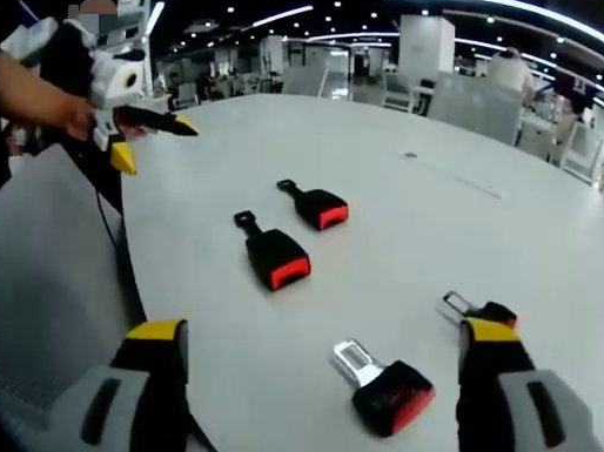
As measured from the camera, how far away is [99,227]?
0.283 m

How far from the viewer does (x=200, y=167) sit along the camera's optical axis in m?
0.520

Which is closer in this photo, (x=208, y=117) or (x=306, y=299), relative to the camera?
(x=306, y=299)

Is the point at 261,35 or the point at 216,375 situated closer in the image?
the point at 216,375

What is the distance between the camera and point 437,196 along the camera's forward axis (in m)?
0.392

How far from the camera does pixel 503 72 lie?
1.348 meters

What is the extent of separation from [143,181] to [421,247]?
56.5 centimetres

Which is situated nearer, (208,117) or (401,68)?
(208,117)

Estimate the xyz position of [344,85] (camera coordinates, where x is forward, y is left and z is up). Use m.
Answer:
(4.948, -0.954, 3.201)

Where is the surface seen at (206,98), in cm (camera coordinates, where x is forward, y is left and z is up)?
(501.9, 230.5, 299.4)

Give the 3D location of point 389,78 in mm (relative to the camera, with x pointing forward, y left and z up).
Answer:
(2799, -1179, 2009)

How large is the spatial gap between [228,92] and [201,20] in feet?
7.036

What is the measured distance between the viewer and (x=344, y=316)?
0.721ft

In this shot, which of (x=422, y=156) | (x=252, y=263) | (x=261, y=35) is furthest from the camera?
(x=261, y=35)

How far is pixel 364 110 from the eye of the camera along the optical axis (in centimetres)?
99.9

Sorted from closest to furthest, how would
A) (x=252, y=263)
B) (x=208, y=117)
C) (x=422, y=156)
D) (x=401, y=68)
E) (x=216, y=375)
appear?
(x=216, y=375) → (x=252, y=263) → (x=422, y=156) → (x=208, y=117) → (x=401, y=68)

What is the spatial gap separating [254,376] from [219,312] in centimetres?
7.6

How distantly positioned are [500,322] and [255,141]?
0.666 m

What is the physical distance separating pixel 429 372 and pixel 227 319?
0.189 metres

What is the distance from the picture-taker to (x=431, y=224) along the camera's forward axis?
0.327 metres

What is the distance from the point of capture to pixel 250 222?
0.334m

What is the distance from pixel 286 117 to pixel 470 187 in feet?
2.331

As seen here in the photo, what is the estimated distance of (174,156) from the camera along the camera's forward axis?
1.964ft
